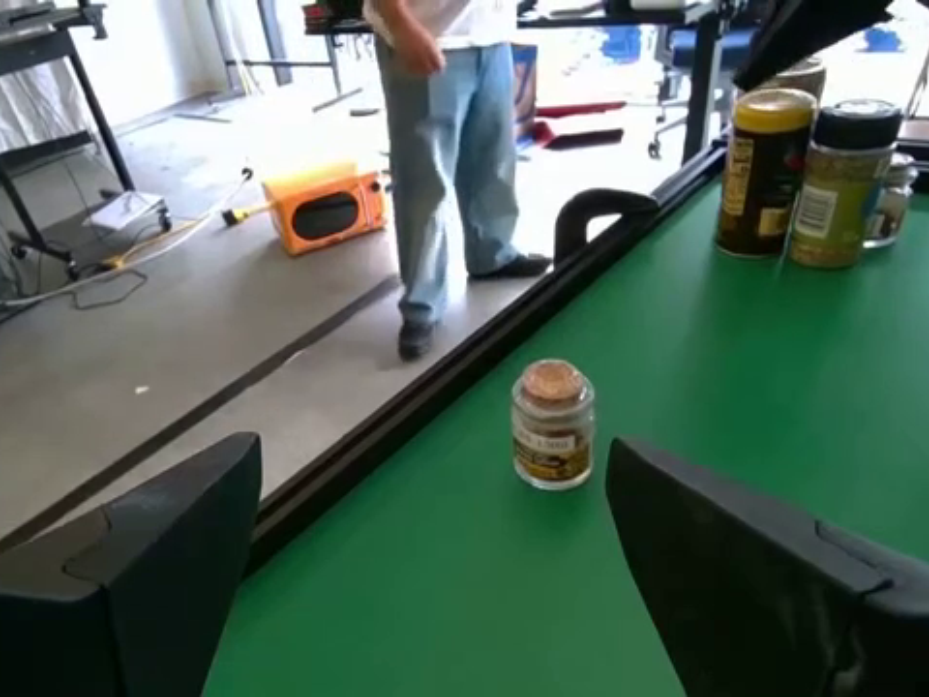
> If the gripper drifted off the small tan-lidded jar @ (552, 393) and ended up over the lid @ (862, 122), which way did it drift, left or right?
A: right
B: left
A: right
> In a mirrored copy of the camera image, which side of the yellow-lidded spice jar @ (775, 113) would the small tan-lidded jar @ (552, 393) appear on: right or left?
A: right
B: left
A: right
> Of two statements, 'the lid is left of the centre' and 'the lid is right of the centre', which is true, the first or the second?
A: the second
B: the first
A: the second
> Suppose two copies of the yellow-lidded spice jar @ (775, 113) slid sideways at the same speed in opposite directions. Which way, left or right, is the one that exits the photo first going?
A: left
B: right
B: right
